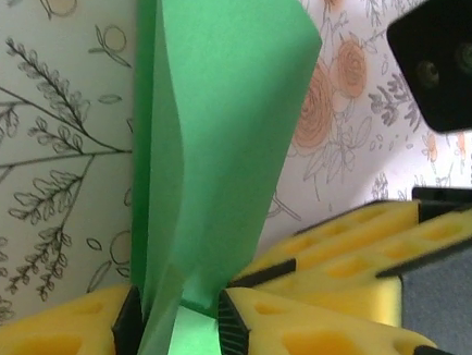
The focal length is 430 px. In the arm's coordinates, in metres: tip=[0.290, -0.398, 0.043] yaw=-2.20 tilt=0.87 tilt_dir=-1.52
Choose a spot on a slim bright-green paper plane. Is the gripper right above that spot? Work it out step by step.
Slim bright-green paper plane: pixel (199, 184)
Going straight down, the gripper lands at: (174, 299)
Offset right in the picture ≈ 0.016 m
Offset up in the picture ≈ 0.025 m
Picture right, in the arm's axes = (cos(yaw), sin(yaw)) = (cos(-2.20), sin(-2.20)) = (-0.589, -0.808)
Picture up, in the arm's axes = (-sin(yaw), cos(yaw)) = (0.808, -0.589)
Move = offset right * picture right + offset up * picture up = 0.016 * (-0.589, -0.808) + 0.025 * (0.808, -0.589) = (0.011, -0.028) m
Goal = tip + move = (0.290, -0.398) + (0.011, -0.028) = (0.301, -0.426) m
Distance to move = sqrt(0.011^2 + (-0.028)^2) = 0.030 m
Lined up (within 0.02 m)? 0.030 >= 0.02, so no
